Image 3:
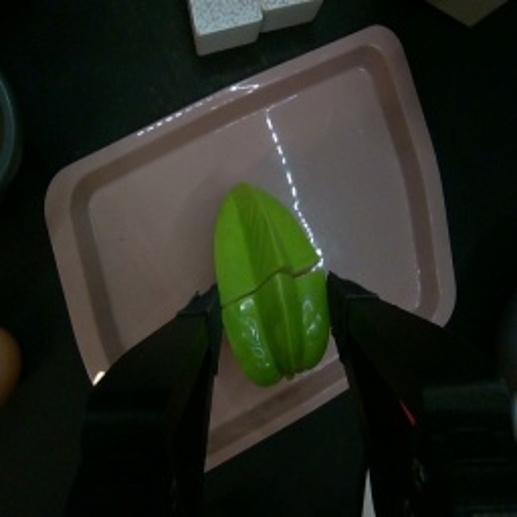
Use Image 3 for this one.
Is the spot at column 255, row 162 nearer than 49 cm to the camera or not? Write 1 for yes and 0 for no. 1
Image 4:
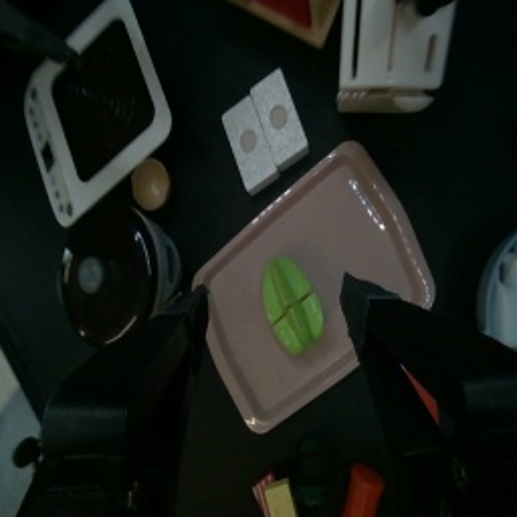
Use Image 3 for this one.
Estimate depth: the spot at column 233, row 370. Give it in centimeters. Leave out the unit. 21.0
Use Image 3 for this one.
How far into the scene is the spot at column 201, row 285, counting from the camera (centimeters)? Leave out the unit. 20.7
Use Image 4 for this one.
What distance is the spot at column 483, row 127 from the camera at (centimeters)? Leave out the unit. 33.4
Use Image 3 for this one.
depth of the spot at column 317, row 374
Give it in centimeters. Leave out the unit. 21.9
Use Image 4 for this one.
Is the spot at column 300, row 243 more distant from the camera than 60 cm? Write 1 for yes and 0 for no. 0
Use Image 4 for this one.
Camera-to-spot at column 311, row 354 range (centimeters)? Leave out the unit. 36.2
